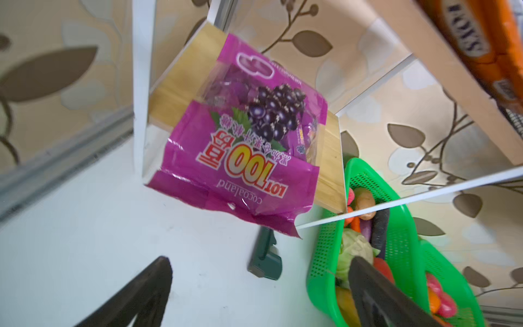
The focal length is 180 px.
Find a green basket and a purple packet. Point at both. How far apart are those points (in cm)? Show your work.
Green basket: pixel (469, 316), depth ~ 49.4 cm
Purple packet: pixel (240, 148), depth ~ 15.0 cm
Offset in the image plane ~ 70.9 cm
Depth offset = 49.4 - 15.0 = 34.4 cm
Distance = sqrt(offset in the image plane**2 + depth offset**2) = sqrt(70.9**2 + 34.4**2) = 78.8 cm
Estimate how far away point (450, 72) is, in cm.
10.5
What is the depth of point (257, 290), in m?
0.32
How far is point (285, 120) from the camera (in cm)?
17.5
